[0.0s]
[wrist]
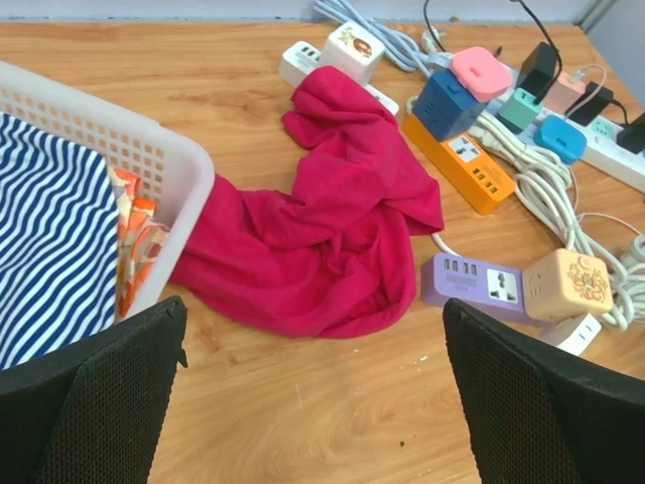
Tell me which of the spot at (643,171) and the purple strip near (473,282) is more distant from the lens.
The spot at (643,171), it's more distant.
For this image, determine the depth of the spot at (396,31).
Roughly 62.9 cm from the viewpoint.
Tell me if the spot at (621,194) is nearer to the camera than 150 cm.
Yes.
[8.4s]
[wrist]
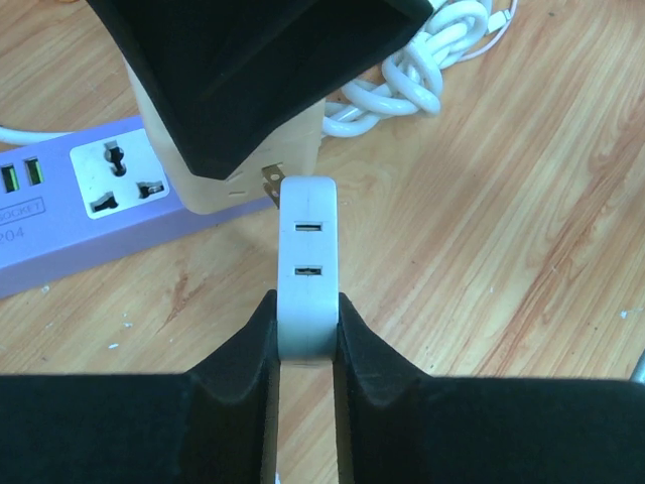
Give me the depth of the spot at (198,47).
That's 9.2 cm.
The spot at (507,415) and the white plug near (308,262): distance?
Best guess: 8.7 cm.
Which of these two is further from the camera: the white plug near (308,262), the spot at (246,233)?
That would be the spot at (246,233).
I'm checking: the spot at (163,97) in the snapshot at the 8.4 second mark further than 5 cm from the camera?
Yes.
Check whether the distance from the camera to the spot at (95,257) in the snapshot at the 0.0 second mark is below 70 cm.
Yes.
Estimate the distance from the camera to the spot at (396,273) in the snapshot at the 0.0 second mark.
Approximately 41.8 cm.
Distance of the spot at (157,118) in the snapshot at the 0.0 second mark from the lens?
Looks like 48.6 cm.
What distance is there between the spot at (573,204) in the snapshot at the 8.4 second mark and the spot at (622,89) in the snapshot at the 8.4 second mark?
9.2 cm
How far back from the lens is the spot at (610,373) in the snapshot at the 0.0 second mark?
That's 8.2 cm.
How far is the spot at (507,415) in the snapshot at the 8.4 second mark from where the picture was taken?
I'd say 3.3 cm.
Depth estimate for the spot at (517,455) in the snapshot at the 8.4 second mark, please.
The spot at (517,455) in the snapshot at the 8.4 second mark sits about 3.1 cm away.
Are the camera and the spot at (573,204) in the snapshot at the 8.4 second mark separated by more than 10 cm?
Yes.
